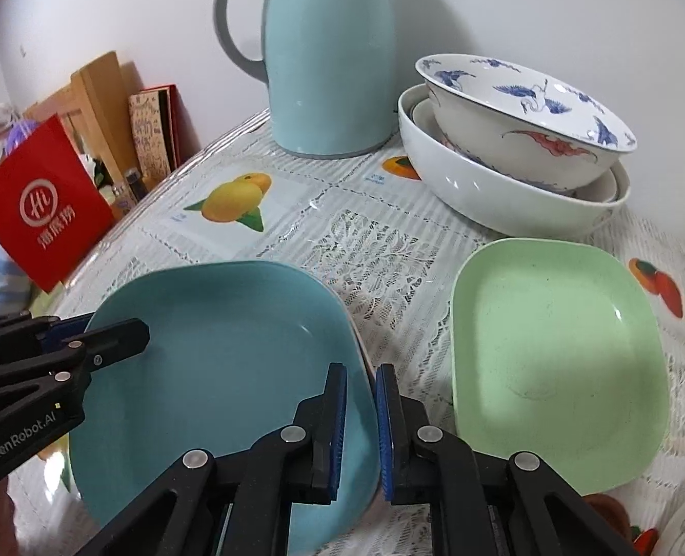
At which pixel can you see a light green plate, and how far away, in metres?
(555, 358), 0.151 metres

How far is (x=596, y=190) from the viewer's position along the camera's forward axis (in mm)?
165

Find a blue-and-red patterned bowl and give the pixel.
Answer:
[524,112]

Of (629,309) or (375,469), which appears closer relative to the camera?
(375,469)

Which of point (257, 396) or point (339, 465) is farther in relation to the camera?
point (257, 396)

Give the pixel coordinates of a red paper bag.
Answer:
(42, 205)

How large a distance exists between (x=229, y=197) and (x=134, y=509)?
24.3cm

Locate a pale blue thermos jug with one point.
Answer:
(329, 56)

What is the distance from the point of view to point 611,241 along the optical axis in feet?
0.690

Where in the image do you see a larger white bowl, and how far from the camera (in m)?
(498, 189), 0.156 m

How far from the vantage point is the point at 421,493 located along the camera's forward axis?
0.200 ft

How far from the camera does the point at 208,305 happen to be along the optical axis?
16.4 cm

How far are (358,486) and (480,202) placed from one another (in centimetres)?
16.5

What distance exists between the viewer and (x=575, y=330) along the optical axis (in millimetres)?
158

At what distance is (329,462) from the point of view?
0.223 feet

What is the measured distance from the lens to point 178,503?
48mm

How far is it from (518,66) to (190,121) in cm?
58.2

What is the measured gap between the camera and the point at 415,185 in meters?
0.251

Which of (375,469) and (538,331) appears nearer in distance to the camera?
(375,469)

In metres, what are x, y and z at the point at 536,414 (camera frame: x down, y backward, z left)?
(0.073, -0.134, -0.103)

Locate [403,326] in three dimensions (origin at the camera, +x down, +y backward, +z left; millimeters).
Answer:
(27, -173, -34)

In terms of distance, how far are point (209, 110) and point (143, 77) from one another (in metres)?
0.237
